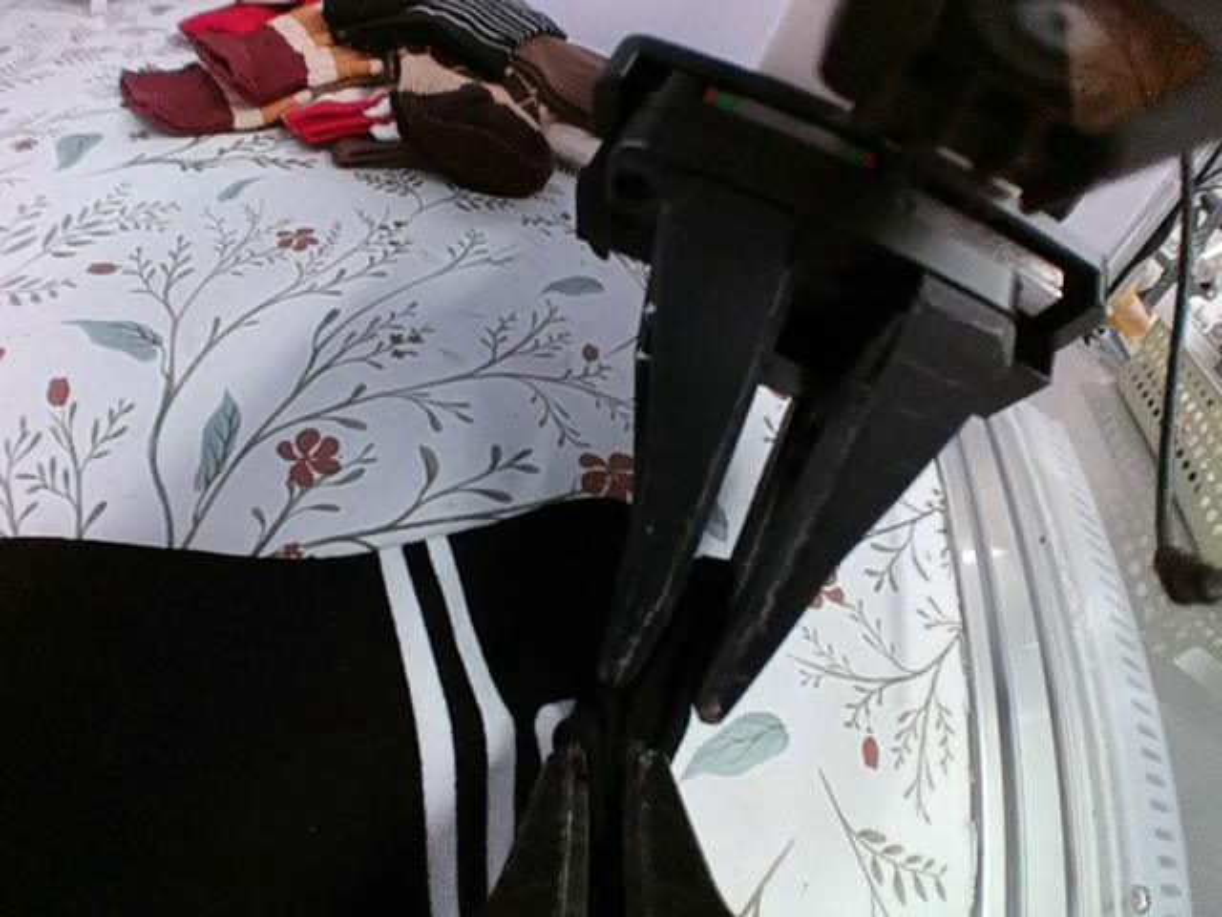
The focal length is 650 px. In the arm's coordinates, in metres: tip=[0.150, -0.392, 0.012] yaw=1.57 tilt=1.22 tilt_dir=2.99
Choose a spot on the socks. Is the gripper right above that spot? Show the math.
Socks: at (191, 726)
Spot straight below the gripper: (606, 779)
Error right in the picture ≈ -0.066 m
Error up in the picture ≈ -0.002 m
Picture right, in the arm's axes = (cos(yaw), sin(yaw)) = (cos(1.57), sin(1.57)) = (0.001, 1.000)
Picture up, in the arm's axes = (-sin(yaw), cos(yaw)) = (-1.000, 0.001)
Move = error right × picture right + error up × picture up = -0.066 × (0.001, 1.000) + (-0.002) × (-1.000, 0.001) = (0.002, -0.066) m
New position = tip + move = (0.150, -0.392) + (0.002, -0.066) = (0.152, -0.458) m
Distance to move = √(0.002² + (-0.066)²) = 0.066 m
Lined up (within 0.02 m)? 0.066 ≥ 0.02, so no
